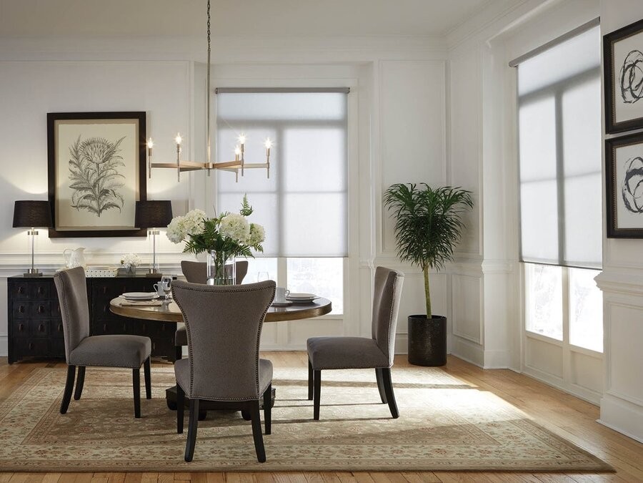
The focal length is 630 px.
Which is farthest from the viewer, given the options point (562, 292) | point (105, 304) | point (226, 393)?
point (105, 304)

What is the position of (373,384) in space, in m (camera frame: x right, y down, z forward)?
(0.40, 1.11, 4.84)

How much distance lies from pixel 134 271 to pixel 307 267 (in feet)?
5.59

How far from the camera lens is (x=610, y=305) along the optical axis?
3.70 m

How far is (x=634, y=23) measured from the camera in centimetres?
342

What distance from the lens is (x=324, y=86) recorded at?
639 centimetres

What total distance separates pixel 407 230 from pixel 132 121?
2.86 m

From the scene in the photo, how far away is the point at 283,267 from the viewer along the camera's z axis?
6367 millimetres

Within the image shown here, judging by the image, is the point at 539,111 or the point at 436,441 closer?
the point at 436,441

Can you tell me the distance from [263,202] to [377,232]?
118cm

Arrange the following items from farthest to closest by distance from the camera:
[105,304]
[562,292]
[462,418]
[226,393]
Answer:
[105,304] > [562,292] > [462,418] > [226,393]

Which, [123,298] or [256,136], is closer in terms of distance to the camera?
[123,298]

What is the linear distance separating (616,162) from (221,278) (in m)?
2.43

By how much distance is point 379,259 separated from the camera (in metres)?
6.16

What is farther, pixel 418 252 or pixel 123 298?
pixel 418 252

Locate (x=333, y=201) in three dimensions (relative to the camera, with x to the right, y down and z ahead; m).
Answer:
(0.12, -0.41, 6.36)

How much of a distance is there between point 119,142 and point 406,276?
122 inches

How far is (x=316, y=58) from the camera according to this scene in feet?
20.5

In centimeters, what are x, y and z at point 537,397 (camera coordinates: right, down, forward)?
(154, 111, 446)

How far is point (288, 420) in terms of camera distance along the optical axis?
12.7ft

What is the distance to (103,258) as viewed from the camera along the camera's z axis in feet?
20.0

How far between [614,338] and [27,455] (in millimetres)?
3319

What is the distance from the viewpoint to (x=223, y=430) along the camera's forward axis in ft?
12.0
